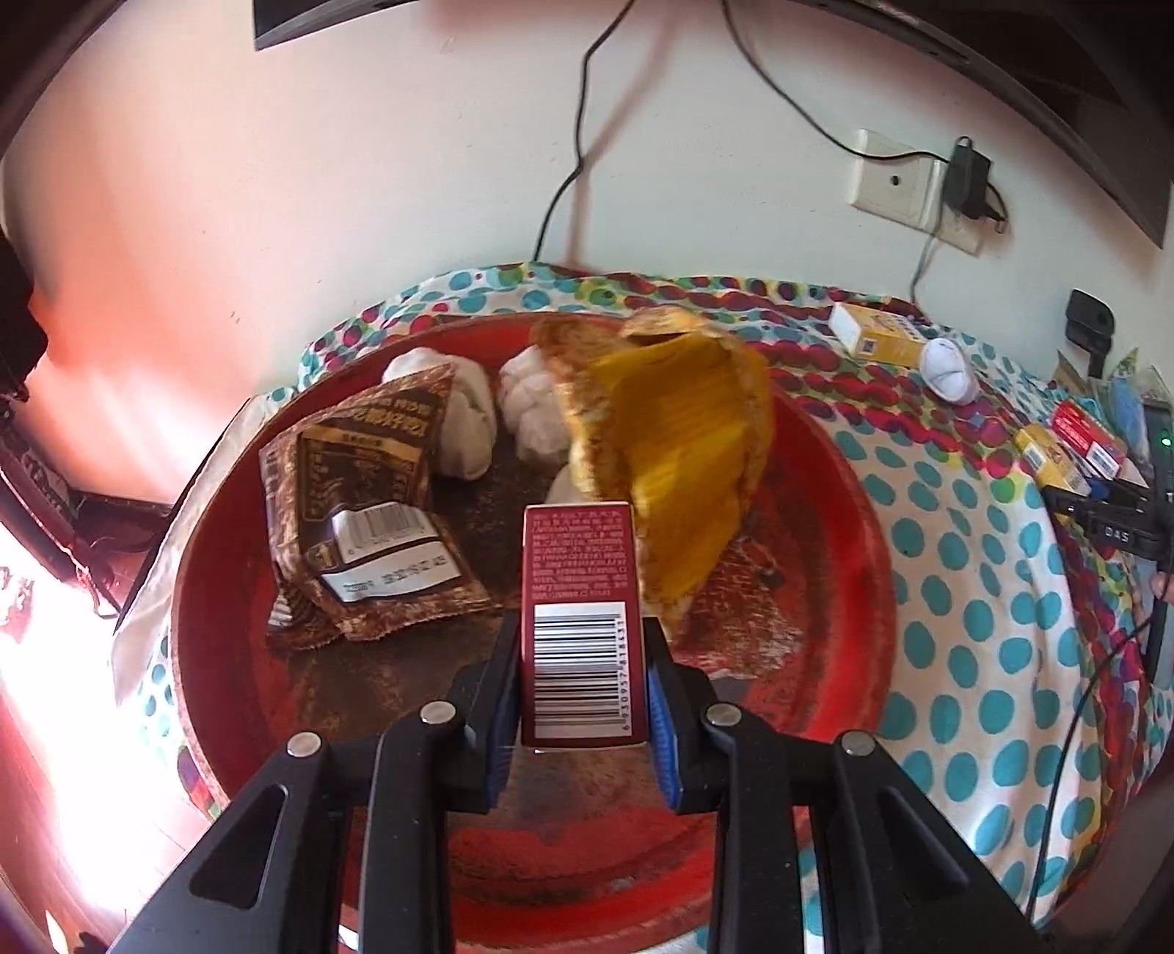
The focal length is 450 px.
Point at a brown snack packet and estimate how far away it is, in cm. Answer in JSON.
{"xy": [365, 564], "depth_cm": 14.0}
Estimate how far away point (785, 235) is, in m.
0.345
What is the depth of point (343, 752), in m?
0.065
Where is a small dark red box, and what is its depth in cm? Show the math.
Position in the image: (580, 591)
Edges: (522, 626), (640, 624)
Size in the image = √((640 − 522)² + (626 − 624)²) = 118 px
Actual size ≈ 2.7 cm
Depth = focal length × actual size ÷ size in the image = 450 × 2.7 ÷ 118 = 10.3 cm
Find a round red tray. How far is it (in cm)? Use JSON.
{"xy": [580, 862], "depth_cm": 12.2}
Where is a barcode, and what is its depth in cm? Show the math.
Position in the image: (580, 641)
Edges: (534, 672), (628, 669)
Size in the image = √((628 − 534)² + (672 − 669)²) = 94 px
Actual size ≈ 2.1 cm
Depth = focal length × actual size ÷ size in the image = 450 × 2.1 ÷ 94 = 10.1 cm
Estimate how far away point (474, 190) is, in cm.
34.4
